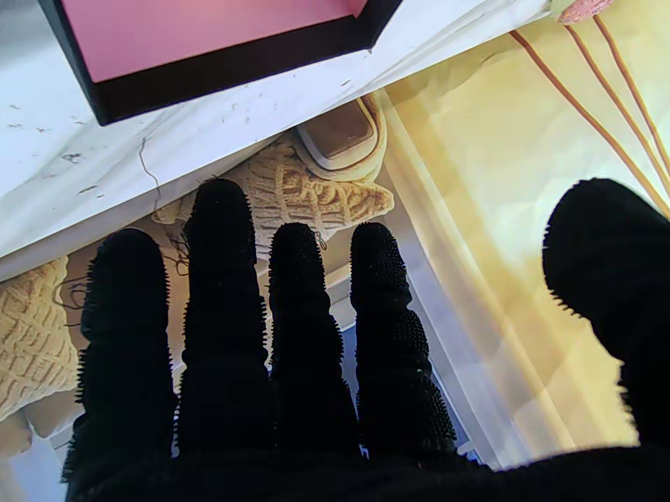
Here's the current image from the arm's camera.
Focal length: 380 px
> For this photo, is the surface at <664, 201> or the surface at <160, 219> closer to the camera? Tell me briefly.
The surface at <160, 219>, by the look of it.
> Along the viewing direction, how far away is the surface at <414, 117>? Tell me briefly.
About 0.559 m.
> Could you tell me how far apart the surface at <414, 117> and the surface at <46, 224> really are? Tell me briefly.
It comes to 0.477 m.
